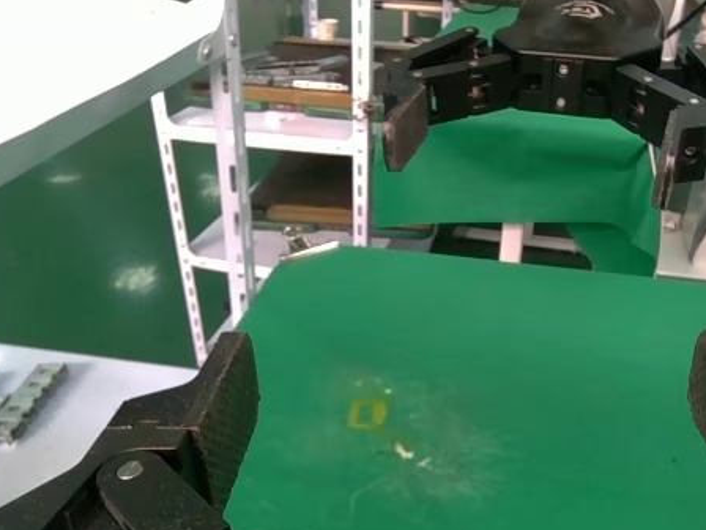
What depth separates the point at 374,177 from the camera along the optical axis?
148.8 centimetres

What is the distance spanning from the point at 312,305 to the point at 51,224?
2242 mm

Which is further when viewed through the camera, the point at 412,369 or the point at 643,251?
the point at 643,251

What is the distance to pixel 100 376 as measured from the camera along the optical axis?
827 mm

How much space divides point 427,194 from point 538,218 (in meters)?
0.239

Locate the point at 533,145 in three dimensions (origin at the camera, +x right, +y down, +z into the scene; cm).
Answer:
(36.1, -23.6, 135.0)

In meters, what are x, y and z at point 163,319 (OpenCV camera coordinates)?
(-0.577, 0.171, 2.179)

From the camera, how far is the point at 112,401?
0.793 meters

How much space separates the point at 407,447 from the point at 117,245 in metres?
2.203

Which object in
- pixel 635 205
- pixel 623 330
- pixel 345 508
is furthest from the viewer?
pixel 635 205

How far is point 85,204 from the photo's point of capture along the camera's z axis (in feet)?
9.293

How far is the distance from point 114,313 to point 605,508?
1.951 meters

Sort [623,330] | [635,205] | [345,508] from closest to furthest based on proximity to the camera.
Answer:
[345,508], [623,330], [635,205]

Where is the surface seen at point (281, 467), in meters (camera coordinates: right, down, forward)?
(-0.055, 0.159, 0.538)

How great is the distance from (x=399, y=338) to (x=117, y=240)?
6.931 feet

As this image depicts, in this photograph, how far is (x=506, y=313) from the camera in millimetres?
723

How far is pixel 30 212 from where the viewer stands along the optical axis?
2.774m

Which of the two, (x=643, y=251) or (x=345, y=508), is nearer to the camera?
(x=345, y=508)

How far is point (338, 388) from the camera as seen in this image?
0.617m

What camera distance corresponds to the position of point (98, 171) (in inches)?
122.36

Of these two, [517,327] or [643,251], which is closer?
[517,327]

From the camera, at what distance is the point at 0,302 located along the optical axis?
2258 mm

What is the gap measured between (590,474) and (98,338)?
1.832m
